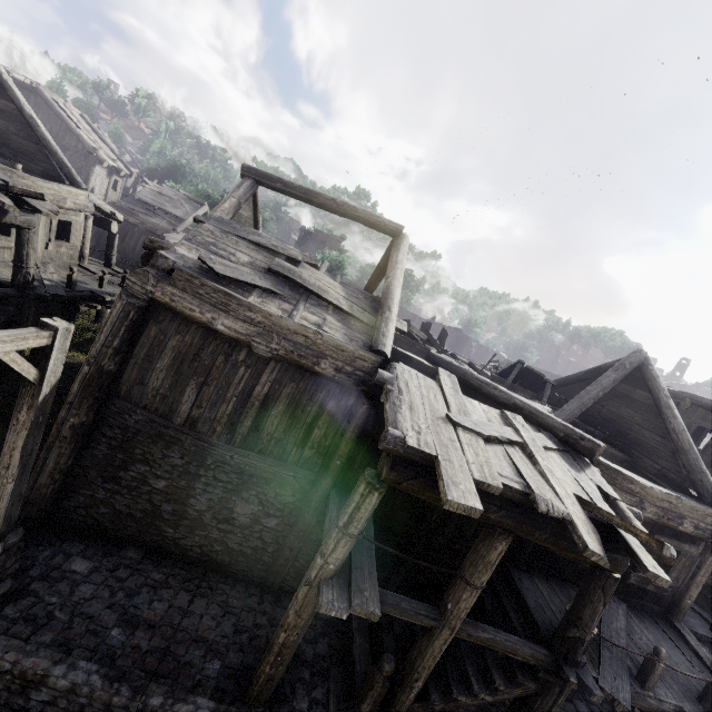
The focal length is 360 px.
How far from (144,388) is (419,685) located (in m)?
7.28

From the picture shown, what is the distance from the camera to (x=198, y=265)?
710cm

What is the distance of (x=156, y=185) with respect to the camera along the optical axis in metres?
29.3

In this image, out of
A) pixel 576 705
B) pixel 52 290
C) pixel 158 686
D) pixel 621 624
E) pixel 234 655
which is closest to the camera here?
pixel 158 686

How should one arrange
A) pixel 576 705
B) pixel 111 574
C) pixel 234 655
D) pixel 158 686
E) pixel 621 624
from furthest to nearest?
pixel 576 705
pixel 621 624
pixel 111 574
pixel 234 655
pixel 158 686

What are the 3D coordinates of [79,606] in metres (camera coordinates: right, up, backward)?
(-4.84, -4.40, -6.24)

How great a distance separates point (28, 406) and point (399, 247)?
8656 millimetres

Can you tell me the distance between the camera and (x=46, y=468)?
6.86m

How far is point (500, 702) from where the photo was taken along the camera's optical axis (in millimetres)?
7844

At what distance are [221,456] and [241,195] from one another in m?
6.87

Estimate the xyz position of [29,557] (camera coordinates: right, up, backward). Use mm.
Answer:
(-6109, -3778, -6660)

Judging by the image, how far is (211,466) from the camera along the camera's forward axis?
7.38 m

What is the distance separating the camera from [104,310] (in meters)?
17.9

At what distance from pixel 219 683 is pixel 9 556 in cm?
399

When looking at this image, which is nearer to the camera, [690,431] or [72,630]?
[72,630]

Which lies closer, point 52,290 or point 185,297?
point 185,297

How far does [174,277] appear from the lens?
6684 millimetres

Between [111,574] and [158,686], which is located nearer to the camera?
[158,686]

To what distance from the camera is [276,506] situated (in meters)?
7.71

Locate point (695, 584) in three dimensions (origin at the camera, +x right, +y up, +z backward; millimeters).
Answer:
(8436, -5674, -8836)

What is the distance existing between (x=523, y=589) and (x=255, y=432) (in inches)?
260

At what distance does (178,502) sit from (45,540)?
8.37 ft

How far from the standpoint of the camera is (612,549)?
5.91 m
